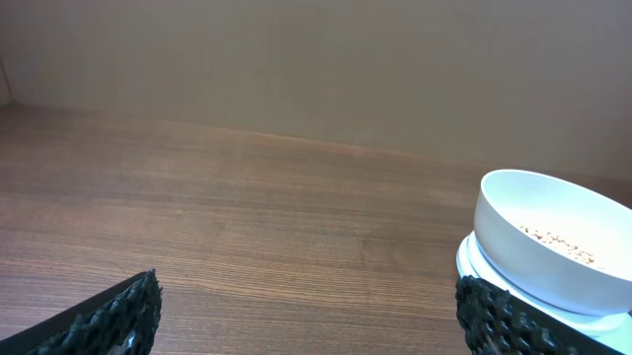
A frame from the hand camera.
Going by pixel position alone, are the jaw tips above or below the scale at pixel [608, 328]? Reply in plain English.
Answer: The jaw tips appear above the scale at pixel [608, 328] in the picture.
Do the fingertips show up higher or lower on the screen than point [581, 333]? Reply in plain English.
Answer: The fingertips are higher in the 2D image.
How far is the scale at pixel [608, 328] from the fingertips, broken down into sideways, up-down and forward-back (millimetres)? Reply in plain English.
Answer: I'd say 251 millimeters to the right, 164 millimeters down and 118 millimeters forward.
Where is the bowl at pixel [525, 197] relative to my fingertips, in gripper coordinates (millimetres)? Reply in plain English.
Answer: Measured from the fingertips in the gripper frame, the bowl at pixel [525, 197] lies 245 millimeters to the right, 112 millimeters down and 255 millimeters forward.
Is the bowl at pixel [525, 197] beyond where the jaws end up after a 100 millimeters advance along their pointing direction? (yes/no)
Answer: yes
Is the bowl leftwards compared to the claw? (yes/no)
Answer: no
